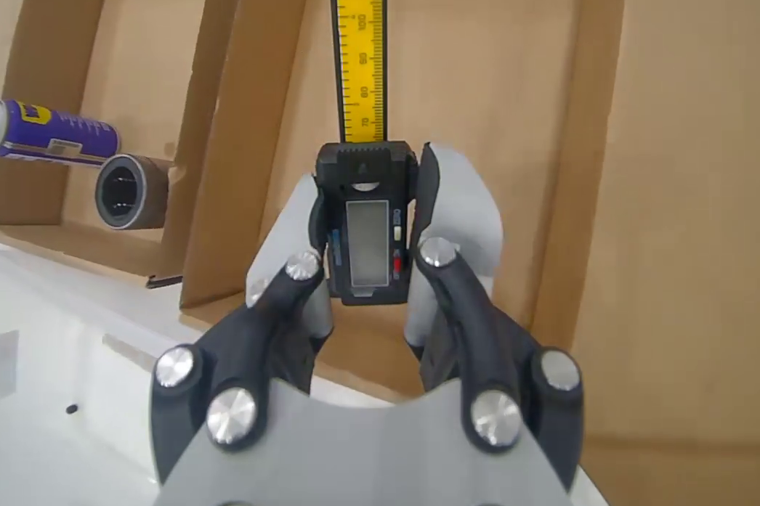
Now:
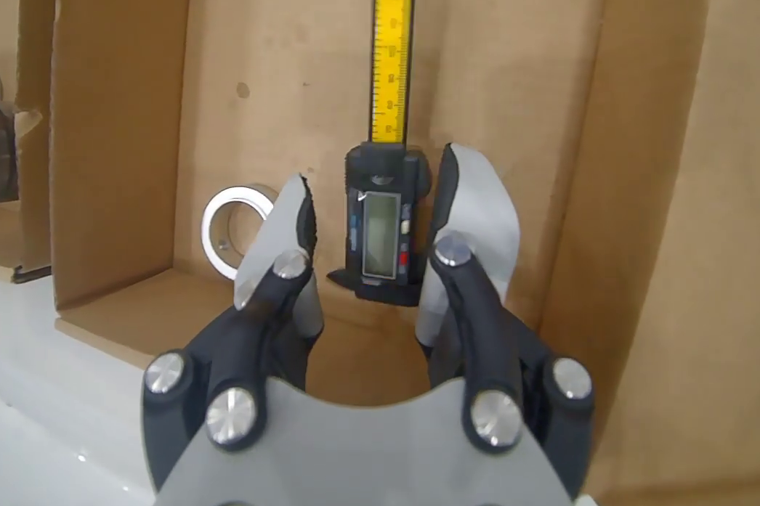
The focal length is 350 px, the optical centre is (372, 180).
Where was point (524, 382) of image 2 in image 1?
on the gripper
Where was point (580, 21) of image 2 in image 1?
[549, 136]
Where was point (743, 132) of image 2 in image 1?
[625, 209]
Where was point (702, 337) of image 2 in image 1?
[613, 327]
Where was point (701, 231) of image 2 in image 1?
[605, 262]
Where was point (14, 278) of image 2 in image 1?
[148, 284]
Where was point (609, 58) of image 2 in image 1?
[566, 161]
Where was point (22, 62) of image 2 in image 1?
[185, 136]
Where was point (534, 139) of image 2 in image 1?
[520, 209]
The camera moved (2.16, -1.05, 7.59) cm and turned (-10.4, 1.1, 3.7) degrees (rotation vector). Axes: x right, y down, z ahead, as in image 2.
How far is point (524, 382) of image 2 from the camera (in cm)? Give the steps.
Match in image 1: it moves with the camera, so can't triangulate
Depth by eye ≈ 7.0 cm
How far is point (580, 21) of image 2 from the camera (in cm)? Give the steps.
Match in image 1: (549, 136)
Lens distortion: small
Corrected for the turn = (549, 136) rotated by (10.4, -1.1, -3.7) degrees = (543, 58)
Disparity in x = 543 - 580 = -37 px
Pixels from centre = 543 - 372 = 171 px
Depth = (focal length × move right - pixels from centre × move ahead) / disparity = (350 × 2.16 - 171 × 7.59) / (-37) = (756 - 1297.89) / (-37) = -541.89 / (-37) = 14.6 cm
